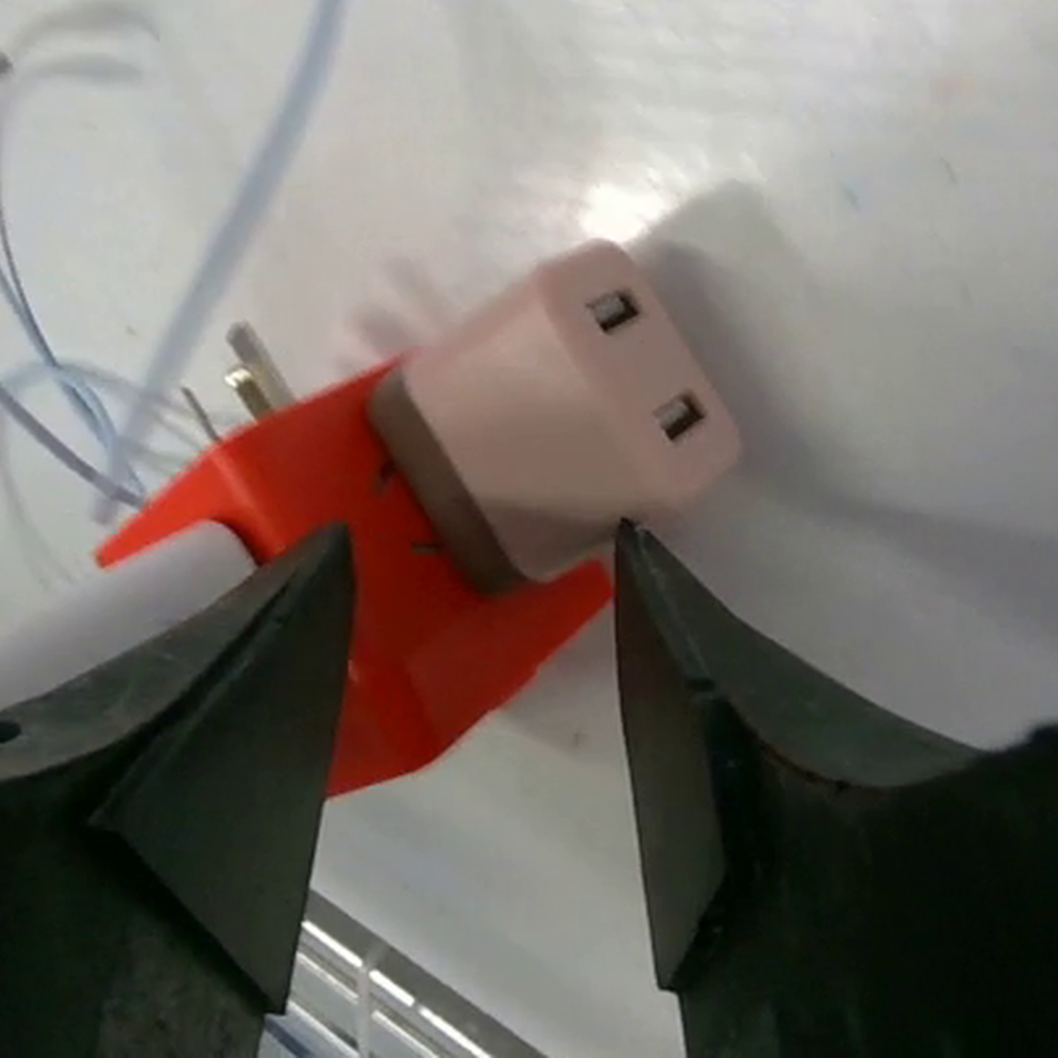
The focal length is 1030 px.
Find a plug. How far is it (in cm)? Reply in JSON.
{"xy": [561, 417], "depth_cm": 14.3}
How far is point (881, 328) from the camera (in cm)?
14.8
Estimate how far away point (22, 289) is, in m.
0.28
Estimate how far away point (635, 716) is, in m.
0.12
